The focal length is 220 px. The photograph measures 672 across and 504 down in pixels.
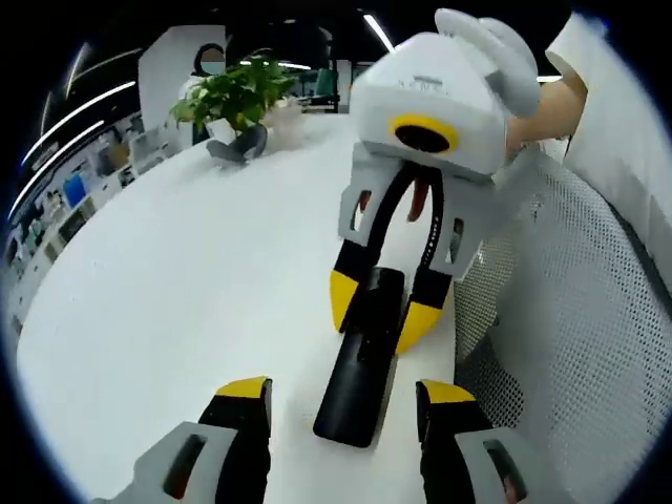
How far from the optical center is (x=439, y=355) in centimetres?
16.2

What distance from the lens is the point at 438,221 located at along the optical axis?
12.7 cm

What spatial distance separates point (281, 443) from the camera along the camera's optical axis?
112 millimetres

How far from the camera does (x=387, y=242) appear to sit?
0.26 metres

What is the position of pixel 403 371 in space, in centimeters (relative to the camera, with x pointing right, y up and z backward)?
(4.4, -7.8, -15.4)

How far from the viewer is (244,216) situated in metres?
0.30

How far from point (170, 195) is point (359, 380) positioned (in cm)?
54.3

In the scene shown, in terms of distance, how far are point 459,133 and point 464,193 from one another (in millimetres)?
53

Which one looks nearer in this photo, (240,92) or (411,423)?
(411,423)

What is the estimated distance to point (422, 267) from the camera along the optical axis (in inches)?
5.56

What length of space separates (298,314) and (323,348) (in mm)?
39

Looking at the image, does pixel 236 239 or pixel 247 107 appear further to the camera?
pixel 247 107

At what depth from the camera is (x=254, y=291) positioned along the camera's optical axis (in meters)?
0.20

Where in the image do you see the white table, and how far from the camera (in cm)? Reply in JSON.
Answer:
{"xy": [158, 273], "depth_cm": 21.3}

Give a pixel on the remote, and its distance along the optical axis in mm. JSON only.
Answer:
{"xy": [363, 357], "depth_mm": 154}

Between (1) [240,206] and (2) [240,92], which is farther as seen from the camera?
(2) [240,92]

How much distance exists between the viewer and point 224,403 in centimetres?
7.0

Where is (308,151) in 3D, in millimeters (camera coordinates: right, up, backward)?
(-103, 318, -529)

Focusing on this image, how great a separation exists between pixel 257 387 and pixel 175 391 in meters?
0.12
